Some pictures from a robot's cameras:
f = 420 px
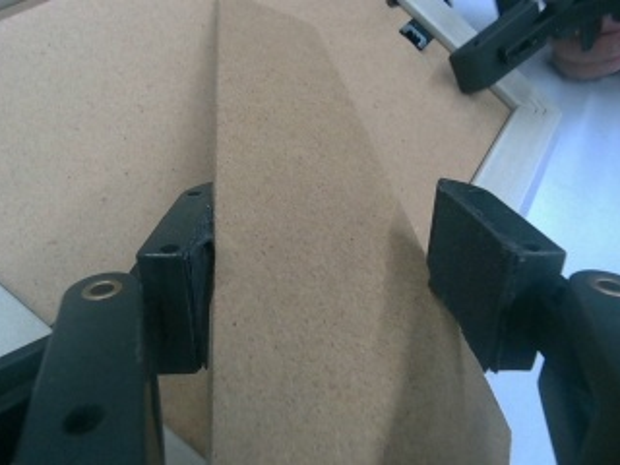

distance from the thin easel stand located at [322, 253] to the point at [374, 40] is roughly 148 mm
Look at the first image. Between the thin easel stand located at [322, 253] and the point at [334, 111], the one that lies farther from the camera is the point at [334, 111].
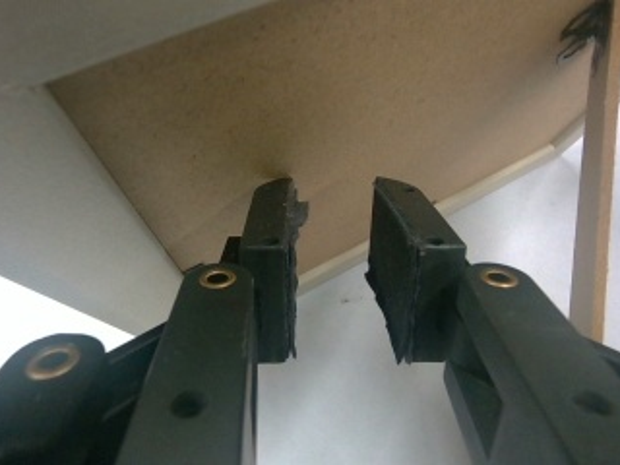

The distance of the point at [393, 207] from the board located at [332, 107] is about 30 mm.
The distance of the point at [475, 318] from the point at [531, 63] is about 134 mm.
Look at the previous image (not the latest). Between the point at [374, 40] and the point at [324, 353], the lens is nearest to the point at [324, 353].
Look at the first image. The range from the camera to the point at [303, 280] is 90 mm.
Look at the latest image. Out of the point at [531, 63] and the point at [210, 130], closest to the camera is the point at [210, 130].
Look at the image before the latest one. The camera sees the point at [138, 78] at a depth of 137 mm.
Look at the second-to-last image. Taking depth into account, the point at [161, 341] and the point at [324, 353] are 31 mm apart.
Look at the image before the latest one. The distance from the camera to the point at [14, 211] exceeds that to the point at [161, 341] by 26 mm.
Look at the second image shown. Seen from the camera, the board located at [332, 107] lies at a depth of 103 mm.
